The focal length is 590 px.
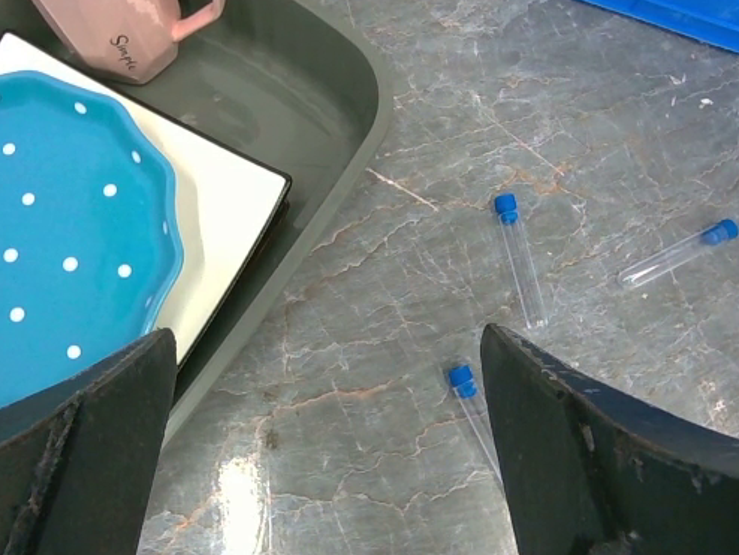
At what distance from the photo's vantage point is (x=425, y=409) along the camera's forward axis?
34.2 centimetres

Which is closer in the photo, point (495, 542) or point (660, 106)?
point (495, 542)

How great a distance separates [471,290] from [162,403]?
0.844ft

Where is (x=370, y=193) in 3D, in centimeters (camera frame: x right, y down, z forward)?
(0.0, -5.4, 38.2)

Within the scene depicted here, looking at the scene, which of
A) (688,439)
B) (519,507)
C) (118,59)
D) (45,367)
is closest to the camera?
(688,439)

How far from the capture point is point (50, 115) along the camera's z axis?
317mm

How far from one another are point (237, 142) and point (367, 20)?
13.5 cm

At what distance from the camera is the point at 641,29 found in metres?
0.434

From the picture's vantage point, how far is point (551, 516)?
0.343 feet

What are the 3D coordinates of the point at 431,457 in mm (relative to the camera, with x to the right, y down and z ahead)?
(35, 101, 335)

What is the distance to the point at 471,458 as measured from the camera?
0.336m

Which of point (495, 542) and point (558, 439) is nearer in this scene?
point (558, 439)

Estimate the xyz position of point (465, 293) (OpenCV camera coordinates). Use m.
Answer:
(0.059, 0.010, 0.365)

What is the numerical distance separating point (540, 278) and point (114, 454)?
308 millimetres

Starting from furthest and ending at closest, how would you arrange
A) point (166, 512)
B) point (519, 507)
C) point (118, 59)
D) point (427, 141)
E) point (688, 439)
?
point (427, 141) > point (118, 59) > point (166, 512) > point (519, 507) > point (688, 439)

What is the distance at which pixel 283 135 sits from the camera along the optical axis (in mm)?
388

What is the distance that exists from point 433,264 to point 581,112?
0.154 m

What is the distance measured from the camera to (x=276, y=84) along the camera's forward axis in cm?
39.8

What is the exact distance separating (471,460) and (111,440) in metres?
0.265

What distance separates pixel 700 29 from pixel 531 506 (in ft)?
1.399

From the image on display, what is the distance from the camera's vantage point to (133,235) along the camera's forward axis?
1.002ft

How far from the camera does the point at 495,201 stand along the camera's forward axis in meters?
0.378

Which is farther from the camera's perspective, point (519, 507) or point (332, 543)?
point (332, 543)
